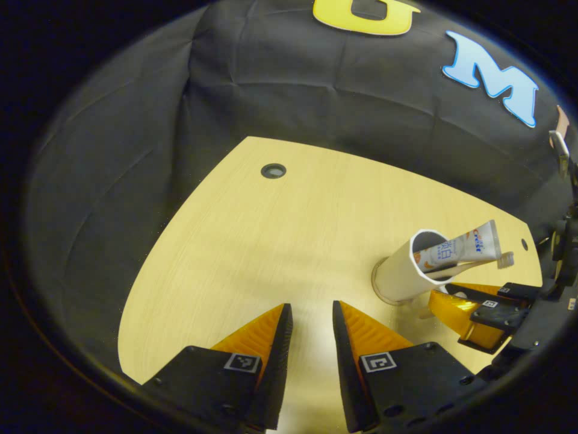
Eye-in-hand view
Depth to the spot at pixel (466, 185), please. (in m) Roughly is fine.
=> 0.46m
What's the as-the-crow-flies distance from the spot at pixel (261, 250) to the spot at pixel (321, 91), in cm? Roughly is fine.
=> 52cm
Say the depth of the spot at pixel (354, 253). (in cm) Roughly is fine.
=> 28cm
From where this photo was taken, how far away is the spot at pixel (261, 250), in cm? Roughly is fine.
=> 28cm
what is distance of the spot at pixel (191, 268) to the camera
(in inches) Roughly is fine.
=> 10in
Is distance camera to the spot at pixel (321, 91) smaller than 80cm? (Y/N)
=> Y
